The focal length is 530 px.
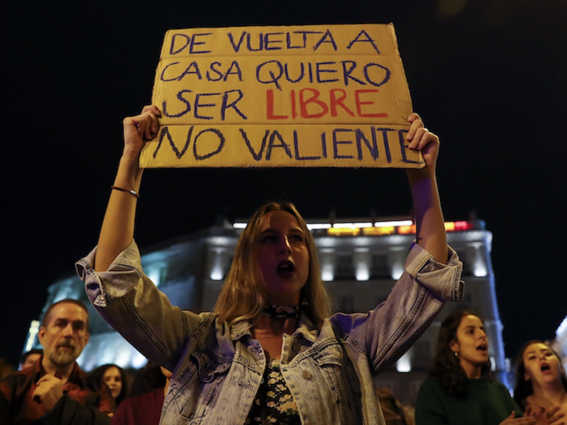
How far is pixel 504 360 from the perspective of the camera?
109 ft

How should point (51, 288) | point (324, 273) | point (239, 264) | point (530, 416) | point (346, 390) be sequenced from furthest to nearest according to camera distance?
point (51, 288) > point (324, 273) > point (530, 416) > point (239, 264) > point (346, 390)

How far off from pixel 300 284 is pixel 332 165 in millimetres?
519

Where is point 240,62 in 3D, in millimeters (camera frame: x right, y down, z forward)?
(-216, -759, 2686)

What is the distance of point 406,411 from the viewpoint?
7.16 metres

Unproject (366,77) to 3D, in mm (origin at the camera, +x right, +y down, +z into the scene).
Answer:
(407, -662, 2600)

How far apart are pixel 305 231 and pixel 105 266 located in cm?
88

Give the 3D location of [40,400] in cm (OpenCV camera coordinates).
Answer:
(-155, 120, 337)

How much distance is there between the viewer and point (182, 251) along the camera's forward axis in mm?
39531

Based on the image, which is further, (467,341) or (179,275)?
(179,275)

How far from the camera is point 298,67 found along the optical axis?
8.75ft

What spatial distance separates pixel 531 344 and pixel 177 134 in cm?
355

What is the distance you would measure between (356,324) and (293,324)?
26 centimetres

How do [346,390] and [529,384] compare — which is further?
[529,384]

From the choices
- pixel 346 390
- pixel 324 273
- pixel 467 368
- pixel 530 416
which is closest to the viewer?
pixel 346 390

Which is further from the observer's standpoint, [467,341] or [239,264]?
[467,341]

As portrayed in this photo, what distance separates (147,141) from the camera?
228 centimetres

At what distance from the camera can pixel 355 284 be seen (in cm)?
3672

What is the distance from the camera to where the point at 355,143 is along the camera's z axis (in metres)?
2.33

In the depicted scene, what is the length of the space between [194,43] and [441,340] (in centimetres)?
295

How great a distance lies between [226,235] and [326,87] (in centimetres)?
3624

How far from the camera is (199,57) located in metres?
2.71

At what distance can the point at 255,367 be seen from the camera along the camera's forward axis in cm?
190
